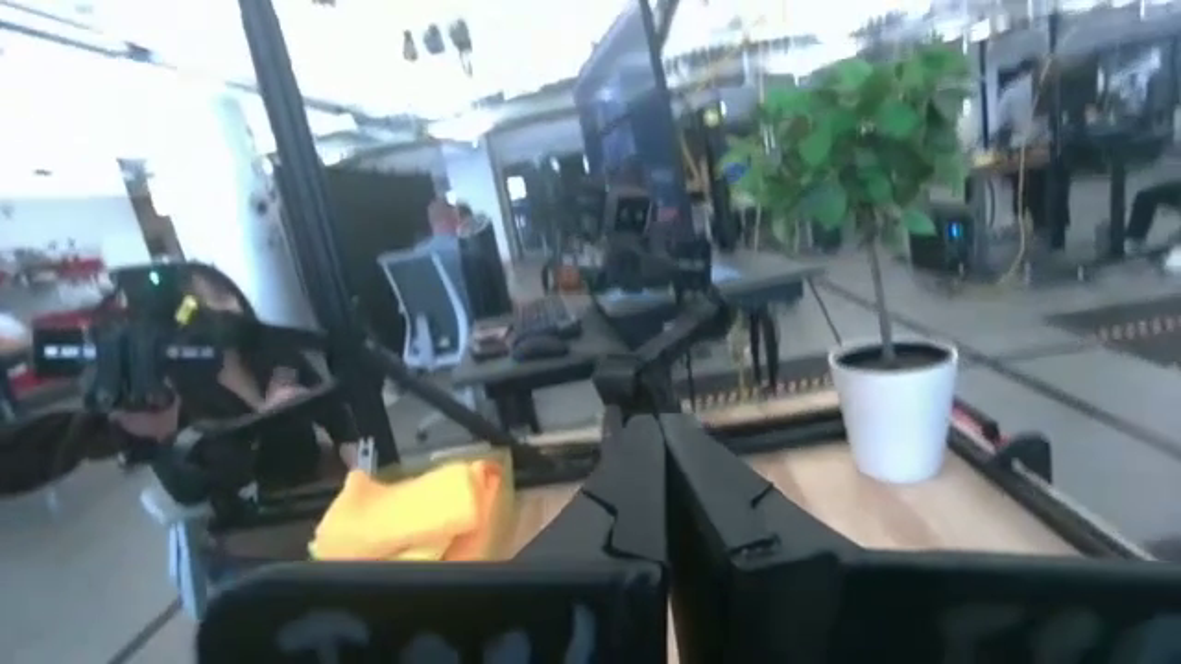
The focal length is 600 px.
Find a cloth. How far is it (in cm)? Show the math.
Position in the image: (419, 517)
Endpoints: (329, 509), (493, 509)
Apparent size = 493 - 329 = 164 px
True size ~ 16.7 cm
Distance from the camera = focal length * true size / apparent size = 600 * 16.7 / 164 = 61.1 cm
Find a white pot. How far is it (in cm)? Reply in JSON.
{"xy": [895, 399], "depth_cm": 63.2}
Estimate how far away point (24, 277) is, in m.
3.434
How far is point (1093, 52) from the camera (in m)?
3.973
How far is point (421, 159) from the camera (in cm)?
451.1
